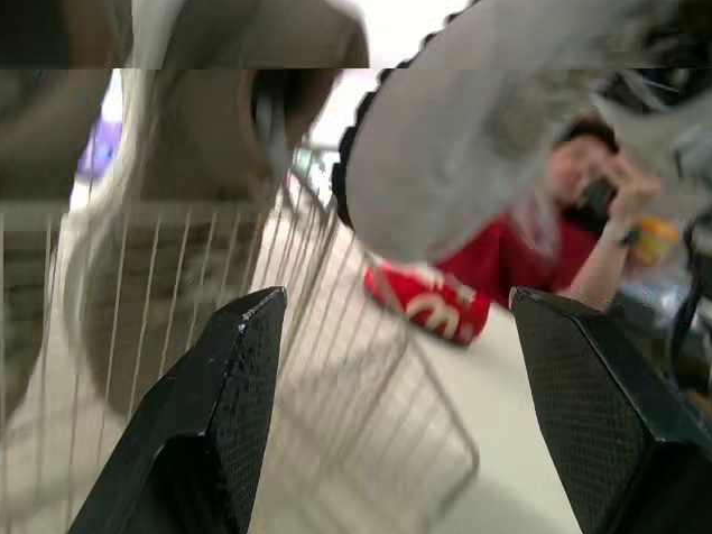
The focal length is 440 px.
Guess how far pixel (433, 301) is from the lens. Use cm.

It's roughly 53.2 cm from the lens.

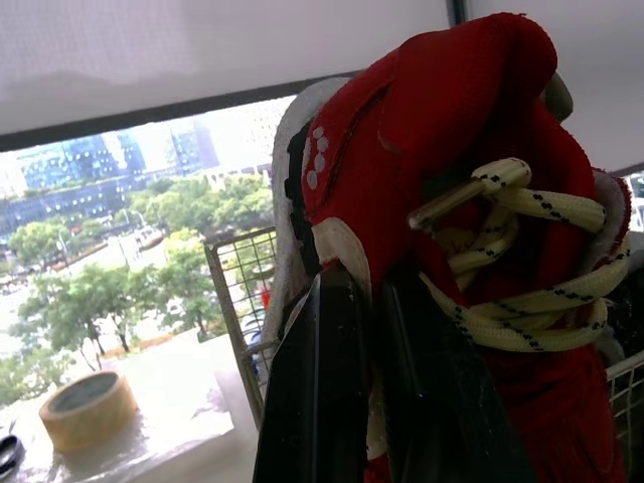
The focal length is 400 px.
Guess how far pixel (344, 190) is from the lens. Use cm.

It's roughly 8.6 cm from the lens.

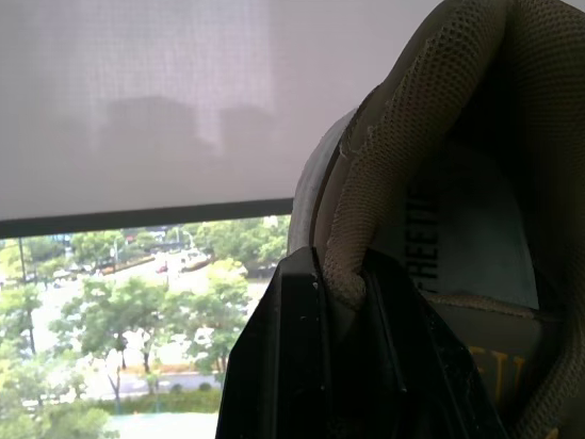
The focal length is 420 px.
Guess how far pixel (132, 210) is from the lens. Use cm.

It's roughly 47.7 cm from the lens.

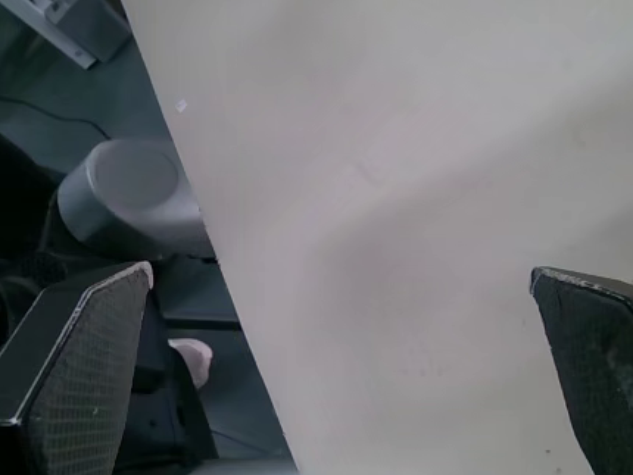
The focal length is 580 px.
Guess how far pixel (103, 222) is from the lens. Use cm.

It's roughly 40.0 cm from the lens.

